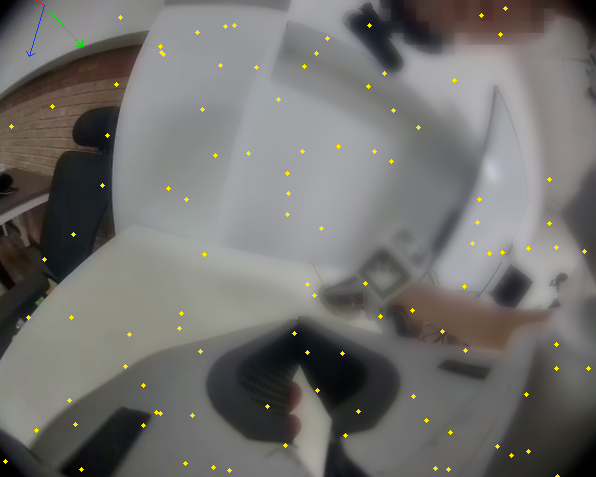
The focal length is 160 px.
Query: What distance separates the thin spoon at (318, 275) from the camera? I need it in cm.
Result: about 53.3 centimeters
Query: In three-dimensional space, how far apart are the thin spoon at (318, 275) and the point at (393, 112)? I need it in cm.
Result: about 72.3 centimeters
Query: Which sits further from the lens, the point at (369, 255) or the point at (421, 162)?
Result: the point at (421, 162)
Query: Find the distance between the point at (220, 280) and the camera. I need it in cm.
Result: about 35.2 centimeters
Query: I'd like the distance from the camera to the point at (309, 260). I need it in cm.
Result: about 76.6 centimeters
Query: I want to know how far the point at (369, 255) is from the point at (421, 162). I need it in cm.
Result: about 76.5 centimeters
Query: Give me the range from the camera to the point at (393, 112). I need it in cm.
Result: about 51.1 centimeters
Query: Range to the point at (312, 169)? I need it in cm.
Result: about 58.0 centimeters
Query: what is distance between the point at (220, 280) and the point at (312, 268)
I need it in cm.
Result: about 31.9 centimeters
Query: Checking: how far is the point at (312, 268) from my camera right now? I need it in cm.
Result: about 56.3 centimeters
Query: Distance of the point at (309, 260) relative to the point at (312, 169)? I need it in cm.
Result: about 41.3 centimeters
